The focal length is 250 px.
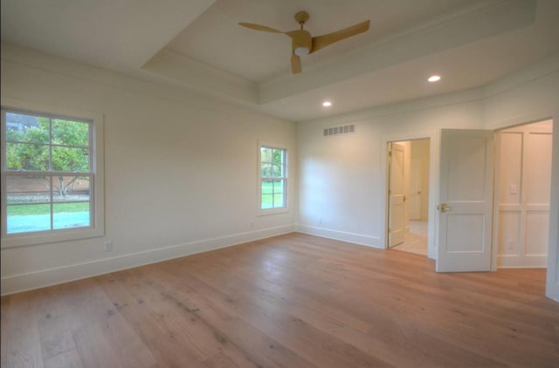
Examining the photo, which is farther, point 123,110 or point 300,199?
point 300,199

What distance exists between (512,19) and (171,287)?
4.32 metres

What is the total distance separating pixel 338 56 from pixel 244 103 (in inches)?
70.4

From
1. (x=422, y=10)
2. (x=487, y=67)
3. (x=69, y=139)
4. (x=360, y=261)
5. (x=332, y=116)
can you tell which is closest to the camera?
(x=69, y=139)

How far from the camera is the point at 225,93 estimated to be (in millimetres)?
4066

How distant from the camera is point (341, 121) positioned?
199 inches

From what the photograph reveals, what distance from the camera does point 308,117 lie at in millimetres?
5348

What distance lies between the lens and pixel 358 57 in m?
3.21

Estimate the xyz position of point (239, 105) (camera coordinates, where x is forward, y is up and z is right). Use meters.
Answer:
(4.57, 1.44, -0.72)

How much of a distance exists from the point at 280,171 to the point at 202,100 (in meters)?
2.29

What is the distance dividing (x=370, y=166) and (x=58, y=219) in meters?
4.46

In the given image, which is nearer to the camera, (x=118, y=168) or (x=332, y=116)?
(x=118, y=168)

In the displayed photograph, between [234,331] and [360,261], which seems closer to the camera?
[234,331]

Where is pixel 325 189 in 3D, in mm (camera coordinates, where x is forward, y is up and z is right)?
(5363, -121, 977)

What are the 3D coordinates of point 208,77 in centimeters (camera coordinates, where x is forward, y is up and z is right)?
(384, 163, -109)

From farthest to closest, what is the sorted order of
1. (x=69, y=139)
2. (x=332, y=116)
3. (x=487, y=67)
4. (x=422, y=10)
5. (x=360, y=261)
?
(x=332, y=116)
(x=360, y=261)
(x=487, y=67)
(x=422, y=10)
(x=69, y=139)

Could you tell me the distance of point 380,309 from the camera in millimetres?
2432

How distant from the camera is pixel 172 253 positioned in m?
3.88

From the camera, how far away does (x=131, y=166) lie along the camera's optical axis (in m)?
3.44

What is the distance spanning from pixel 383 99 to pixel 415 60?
1335mm

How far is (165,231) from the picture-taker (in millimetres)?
3811

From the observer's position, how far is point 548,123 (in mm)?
3508

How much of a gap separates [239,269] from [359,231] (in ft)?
8.23
